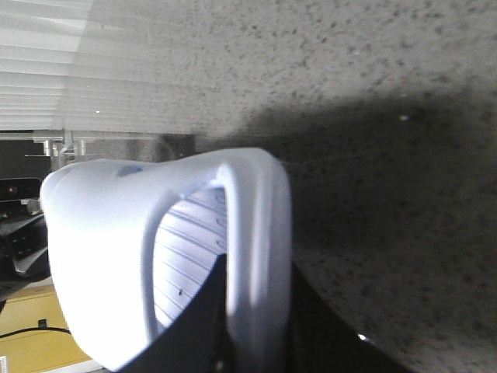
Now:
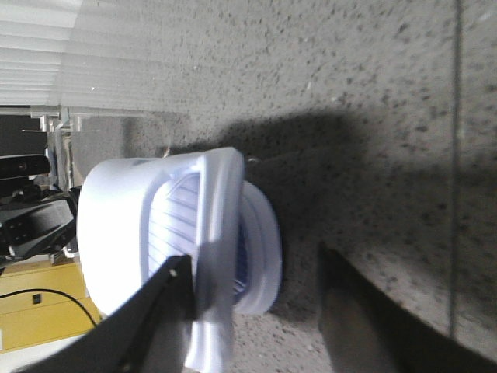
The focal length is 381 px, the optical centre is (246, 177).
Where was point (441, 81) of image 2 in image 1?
out of view
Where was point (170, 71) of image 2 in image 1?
[183, 92]
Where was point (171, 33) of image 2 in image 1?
[183, 50]
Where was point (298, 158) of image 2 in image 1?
[350, 190]
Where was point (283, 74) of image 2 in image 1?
[325, 91]
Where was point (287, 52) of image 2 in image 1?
[331, 65]
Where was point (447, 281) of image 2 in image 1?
out of view
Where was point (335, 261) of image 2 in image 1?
on the gripper
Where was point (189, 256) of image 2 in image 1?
moved
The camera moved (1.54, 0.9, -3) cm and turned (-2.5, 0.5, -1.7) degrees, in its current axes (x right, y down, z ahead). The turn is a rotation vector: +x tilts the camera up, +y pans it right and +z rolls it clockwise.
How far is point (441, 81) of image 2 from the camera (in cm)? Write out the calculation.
Match in image 1: out of view, so can't triangulate
Estimated depth ~ 12.1 cm
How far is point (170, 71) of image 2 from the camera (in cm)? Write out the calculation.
Match in image 1: (183, 92)
Lens distortion: small
Corrected for the turn = (183, 92) rotated by (2.5, -0.5, 1.7) degrees = (182, 72)
Disparity in x = 182 - 170 = 12 px
Pixels from centre = 182 - 246 = -64 px
Depth = (focal length * move right - pixels from centre * move ahead) / disparity = (381 * 1.54 - (-64) * (-3)) / 12 = (586.74 - 192) / 12 = 394.74 / 12 = 32.9 cm
